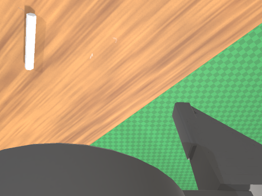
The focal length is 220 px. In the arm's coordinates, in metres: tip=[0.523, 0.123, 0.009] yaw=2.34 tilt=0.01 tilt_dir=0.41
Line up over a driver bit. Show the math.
Driver bit: at (30, 40)
Spot straight below the gripper: (94, 34)
Error right in the picture ~ -0.052 m
Error up in the picture ~ -0.004 m
Picture right, in the arm's axes = (cos(yaw), sin(yaw)) = (cos(2.34), sin(2.34)) = (-0.696, 0.718)
Picture up, in the arm's axes = (-sin(yaw), cos(yaw)) = (-0.718, -0.696)
Move = error right * picture right + error up * picture up = -0.052 * (-0.696, 0.718) + (-0.004) * (-0.718, -0.696) = (0.039, -0.035) m
Goal = tip + move = (0.523, 0.123) + (0.039, -0.035) = (0.562, 0.088) m
Distance to move = sqrt(0.039**2 + (-0.035)**2) = 0.052 m
Lined up before the move (within 0.02 m)? 0.052 >= 0.02, so no
